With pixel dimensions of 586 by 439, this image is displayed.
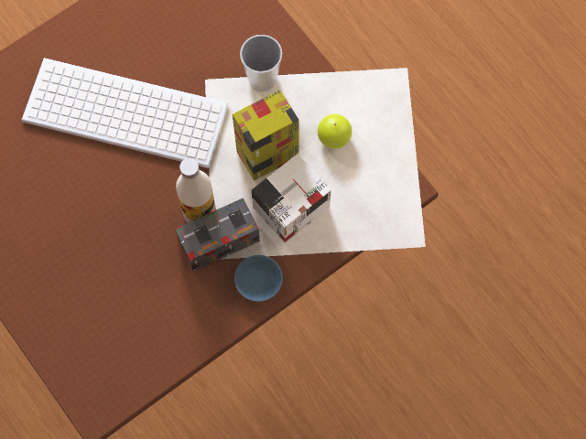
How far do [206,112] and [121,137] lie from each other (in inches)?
6.39

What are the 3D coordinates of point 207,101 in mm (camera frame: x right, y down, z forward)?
(-158, -217, 2258)

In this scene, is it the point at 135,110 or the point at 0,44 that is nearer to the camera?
the point at 135,110

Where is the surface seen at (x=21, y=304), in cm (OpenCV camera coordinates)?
(-47.8, 14.9, 215.7)

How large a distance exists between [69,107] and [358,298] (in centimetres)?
113.0

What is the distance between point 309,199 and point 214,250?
18.5 centimetres

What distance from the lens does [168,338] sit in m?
2.137

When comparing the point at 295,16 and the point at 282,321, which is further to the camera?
the point at 295,16

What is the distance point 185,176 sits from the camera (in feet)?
6.538

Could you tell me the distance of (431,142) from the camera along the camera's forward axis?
10.727 feet

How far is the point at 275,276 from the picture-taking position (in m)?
2.162

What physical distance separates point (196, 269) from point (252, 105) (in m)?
0.312

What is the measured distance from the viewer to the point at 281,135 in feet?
6.880

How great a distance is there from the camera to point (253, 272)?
7.120 feet

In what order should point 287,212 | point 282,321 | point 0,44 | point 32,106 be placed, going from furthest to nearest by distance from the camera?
point 0,44
point 282,321
point 32,106
point 287,212

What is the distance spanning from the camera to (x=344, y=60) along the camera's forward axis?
3.345 meters

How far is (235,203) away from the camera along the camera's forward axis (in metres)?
2.137

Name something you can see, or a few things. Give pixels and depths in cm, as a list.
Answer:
- box (291, 198): 211.6 cm
- keyboard (125, 112): 225.2 cm
